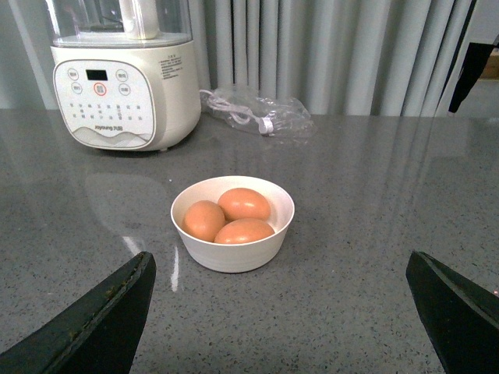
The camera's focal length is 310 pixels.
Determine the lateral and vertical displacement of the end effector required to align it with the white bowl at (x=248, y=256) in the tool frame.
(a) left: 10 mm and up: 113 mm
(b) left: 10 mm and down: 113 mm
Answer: b
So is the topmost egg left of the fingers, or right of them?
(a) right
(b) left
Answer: b
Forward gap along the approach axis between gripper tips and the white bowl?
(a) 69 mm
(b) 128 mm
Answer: b
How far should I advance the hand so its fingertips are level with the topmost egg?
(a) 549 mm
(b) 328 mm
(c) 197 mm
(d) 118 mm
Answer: c
